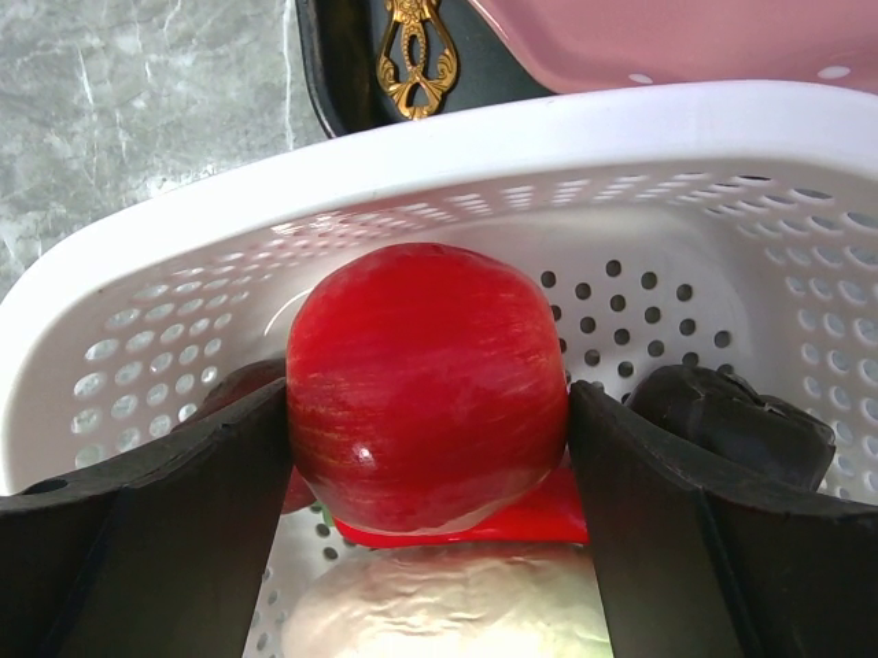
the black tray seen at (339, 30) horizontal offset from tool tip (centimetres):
left by 2.8
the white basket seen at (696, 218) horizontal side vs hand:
right
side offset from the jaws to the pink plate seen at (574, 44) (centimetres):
right by 3.9
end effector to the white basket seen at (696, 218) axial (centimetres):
4.7
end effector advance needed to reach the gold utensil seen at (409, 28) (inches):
3.7
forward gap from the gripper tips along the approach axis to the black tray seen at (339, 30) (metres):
0.087
